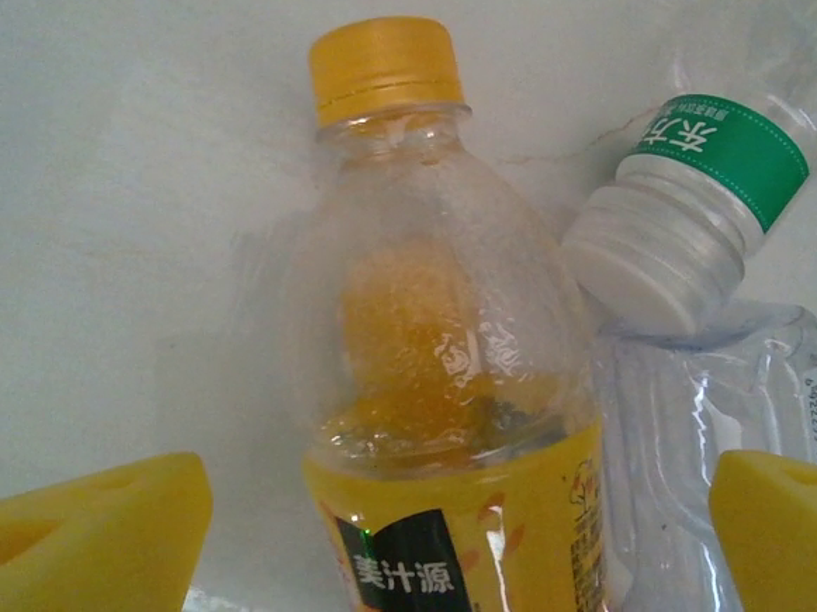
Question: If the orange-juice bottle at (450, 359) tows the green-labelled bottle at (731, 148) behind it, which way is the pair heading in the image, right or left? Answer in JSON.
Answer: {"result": "left"}

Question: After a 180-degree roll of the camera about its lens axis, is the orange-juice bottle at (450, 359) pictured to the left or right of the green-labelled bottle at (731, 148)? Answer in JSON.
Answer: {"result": "right"}

